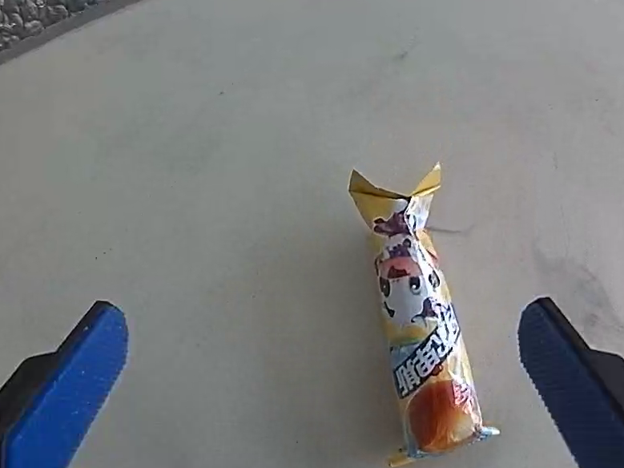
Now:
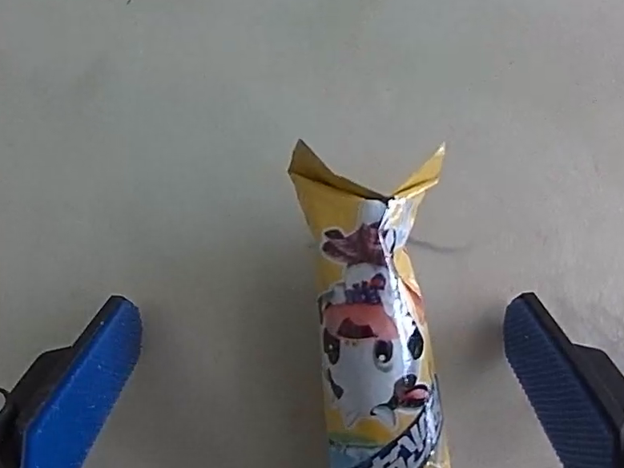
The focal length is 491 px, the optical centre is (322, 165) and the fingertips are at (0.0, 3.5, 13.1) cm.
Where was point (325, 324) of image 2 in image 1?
[380, 274]
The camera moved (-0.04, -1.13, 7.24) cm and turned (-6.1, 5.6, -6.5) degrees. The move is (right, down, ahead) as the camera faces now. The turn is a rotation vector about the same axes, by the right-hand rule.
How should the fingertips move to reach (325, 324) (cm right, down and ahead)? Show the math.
Match in image 1: (380, 274)
Lens distortion: small
Without the rotation = (380, 274) rotated by (6.1, -5.6, 6.5) degrees = (322, 223)
Parallax in y = 223 - 324 = -101 px
Pixels from centre = 223 - 165 = 58 px
Depth = (focal length × move down - pixels from centre × move ahead) / parallax = (491 × (-1.13) - 58 × 7.24) / (-101) = (-554.83 - 419.92) / (-101) = -974.75 / (-101) = 9.7 cm
Right of the camera ≈ 0.1 cm
Down from the camera ≈ 3.3 cm
Offset = (right, down, depth) - fingertips = (0.1, 3.3, 9.7) - (0.0, 3.5, 13.1) = (0.1, -0.2, -3.4) cm
Would closing now pinch that exact spot? maybe
